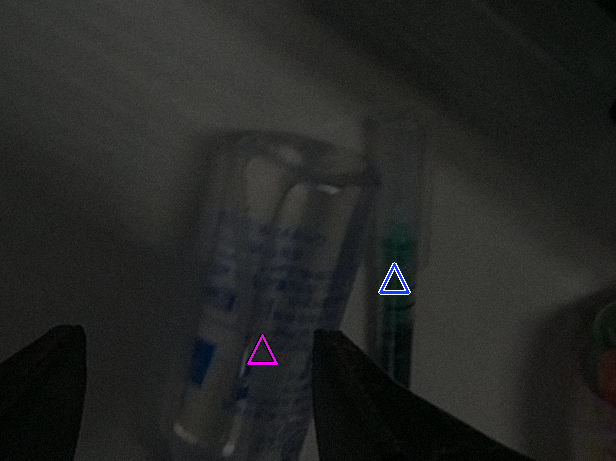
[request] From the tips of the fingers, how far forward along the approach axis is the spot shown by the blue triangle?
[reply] about 3.0 centimeters
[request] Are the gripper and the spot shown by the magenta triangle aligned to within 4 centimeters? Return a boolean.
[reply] true
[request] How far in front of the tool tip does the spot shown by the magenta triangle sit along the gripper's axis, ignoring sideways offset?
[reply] about 1.1 centimeters
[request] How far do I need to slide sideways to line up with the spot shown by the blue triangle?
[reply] right: 4.8 centimeters
